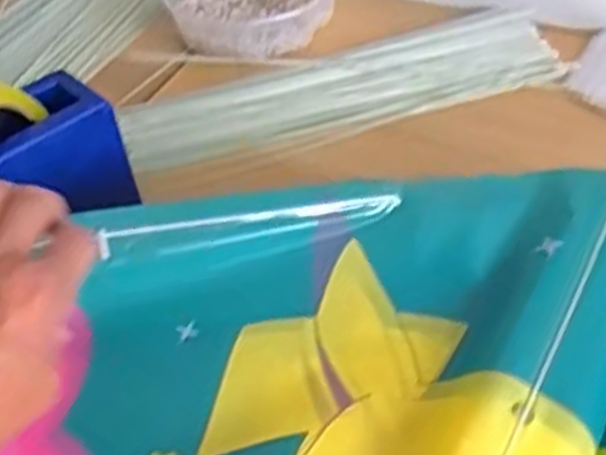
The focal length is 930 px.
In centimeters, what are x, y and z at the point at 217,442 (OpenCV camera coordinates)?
(-4.5, 11.3, 49.1)

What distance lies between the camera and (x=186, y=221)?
54.8cm

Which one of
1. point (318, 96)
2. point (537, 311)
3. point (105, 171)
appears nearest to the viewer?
point (537, 311)

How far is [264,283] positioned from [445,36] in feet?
1.167

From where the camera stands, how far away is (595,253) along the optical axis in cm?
55.0

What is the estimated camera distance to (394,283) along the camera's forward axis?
0.553 metres

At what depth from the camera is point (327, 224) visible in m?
0.567

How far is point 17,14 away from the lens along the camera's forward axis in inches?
35.24

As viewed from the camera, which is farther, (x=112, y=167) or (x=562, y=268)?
(x=112, y=167)

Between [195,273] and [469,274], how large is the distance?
0.161 meters

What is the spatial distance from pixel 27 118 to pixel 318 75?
26.7cm

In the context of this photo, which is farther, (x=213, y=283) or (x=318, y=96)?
(x=318, y=96)

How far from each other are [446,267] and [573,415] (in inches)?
4.49

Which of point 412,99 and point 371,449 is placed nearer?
point 371,449

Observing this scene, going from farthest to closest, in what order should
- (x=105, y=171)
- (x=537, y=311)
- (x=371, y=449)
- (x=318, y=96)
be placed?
(x=318, y=96) → (x=105, y=171) → (x=537, y=311) → (x=371, y=449)

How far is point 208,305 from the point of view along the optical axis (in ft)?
1.787

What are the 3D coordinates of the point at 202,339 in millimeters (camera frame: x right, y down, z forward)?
(-58, 65, 540)

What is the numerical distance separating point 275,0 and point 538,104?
268 mm

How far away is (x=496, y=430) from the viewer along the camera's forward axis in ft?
1.524

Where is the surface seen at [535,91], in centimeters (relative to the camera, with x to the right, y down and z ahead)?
(18.6, -10.9, 75.0)

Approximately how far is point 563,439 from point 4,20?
663 mm

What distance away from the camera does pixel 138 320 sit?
533 millimetres

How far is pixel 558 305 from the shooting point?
0.528 meters
